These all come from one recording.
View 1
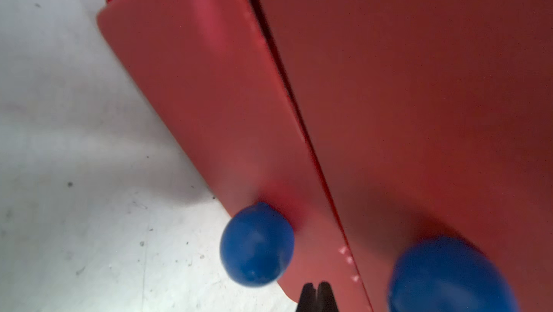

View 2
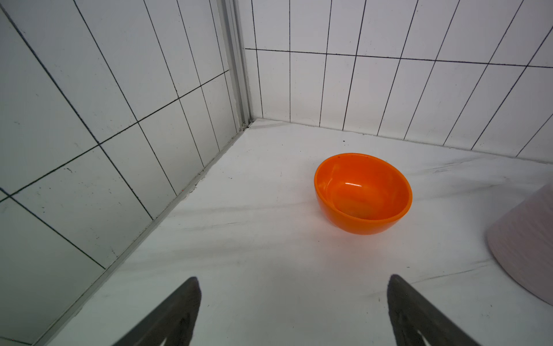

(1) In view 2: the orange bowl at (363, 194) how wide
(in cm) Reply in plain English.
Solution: Probably around 11 centimeters.
